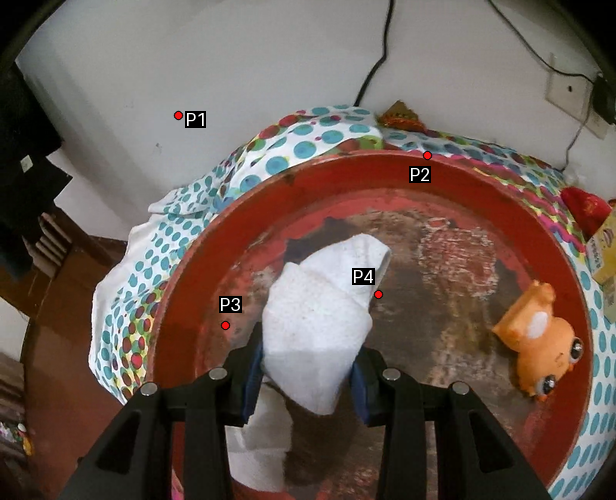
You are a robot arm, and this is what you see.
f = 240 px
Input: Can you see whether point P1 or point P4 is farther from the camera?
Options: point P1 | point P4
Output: point P1
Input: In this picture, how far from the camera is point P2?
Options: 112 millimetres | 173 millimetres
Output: 173 millimetres
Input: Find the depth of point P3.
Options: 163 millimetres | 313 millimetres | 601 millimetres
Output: 163 millimetres
